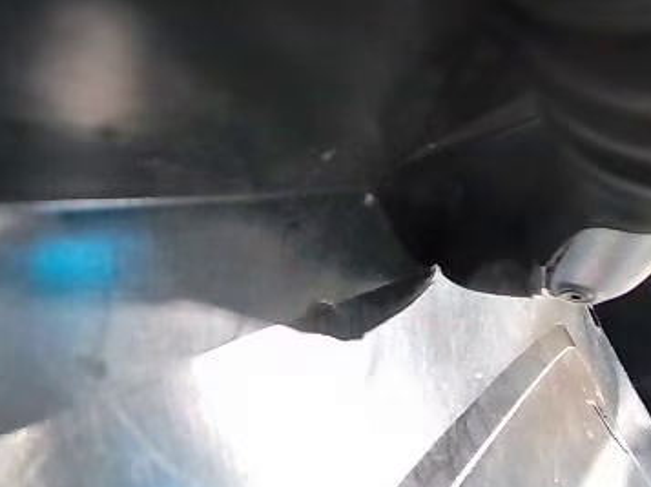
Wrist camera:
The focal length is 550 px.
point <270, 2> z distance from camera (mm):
82
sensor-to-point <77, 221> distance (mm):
80
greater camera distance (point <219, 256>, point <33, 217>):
point <219, 256>
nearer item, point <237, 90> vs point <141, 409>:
point <141, 409>
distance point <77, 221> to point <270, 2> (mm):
42
